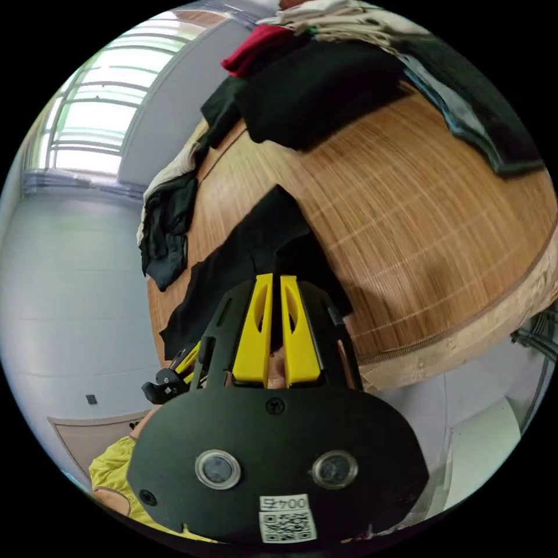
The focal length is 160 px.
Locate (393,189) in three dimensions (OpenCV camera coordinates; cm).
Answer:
(16.5, -14.1, 18.1)

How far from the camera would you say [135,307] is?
1.352 m

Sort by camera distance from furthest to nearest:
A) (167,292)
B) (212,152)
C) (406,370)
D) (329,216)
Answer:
1. (167,292)
2. (212,152)
3. (329,216)
4. (406,370)

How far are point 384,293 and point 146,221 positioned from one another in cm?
121.7

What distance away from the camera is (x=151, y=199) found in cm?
60.4

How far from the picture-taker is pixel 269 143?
332 mm

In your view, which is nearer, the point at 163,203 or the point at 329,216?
the point at 329,216

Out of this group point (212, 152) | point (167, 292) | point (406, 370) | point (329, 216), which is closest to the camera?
point (406, 370)

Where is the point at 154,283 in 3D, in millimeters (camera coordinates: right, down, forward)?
(-926, -14, 978)

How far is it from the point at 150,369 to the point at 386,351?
2001 mm

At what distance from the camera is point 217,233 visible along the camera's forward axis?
1.501 ft

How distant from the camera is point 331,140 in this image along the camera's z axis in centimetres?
23.6

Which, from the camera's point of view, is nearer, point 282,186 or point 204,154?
point 282,186

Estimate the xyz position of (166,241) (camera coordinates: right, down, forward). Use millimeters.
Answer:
(-575, -218, 681)

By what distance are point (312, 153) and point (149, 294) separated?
146.1 centimetres

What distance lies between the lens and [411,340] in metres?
0.169

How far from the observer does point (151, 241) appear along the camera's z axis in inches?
30.48

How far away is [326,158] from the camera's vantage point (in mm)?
245

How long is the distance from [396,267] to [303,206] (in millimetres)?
189

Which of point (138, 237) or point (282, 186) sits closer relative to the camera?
point (282, 186)

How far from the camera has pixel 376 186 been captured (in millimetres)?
197

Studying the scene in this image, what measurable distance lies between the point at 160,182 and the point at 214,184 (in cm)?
39.2
